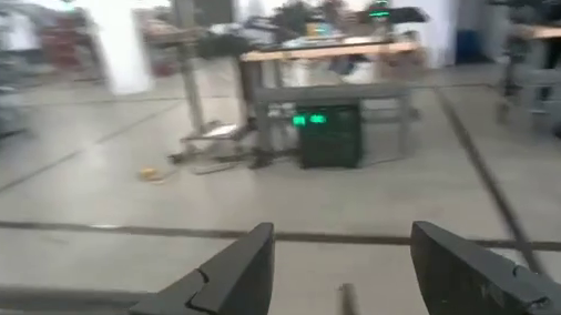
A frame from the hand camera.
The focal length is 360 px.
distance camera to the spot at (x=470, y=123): 318.5cm.
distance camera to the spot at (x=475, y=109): 353.7cm.
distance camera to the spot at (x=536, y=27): 239.3cm.
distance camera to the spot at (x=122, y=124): 451.1cm.
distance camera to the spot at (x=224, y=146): 329.4cm.
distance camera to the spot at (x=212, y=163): 305.0cm.
